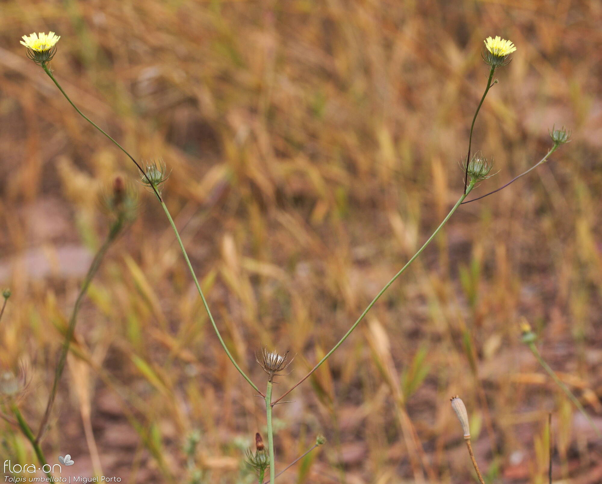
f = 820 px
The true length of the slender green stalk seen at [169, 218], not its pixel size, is 14.0 cm.
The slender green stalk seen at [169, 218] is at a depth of 28.3 cm.
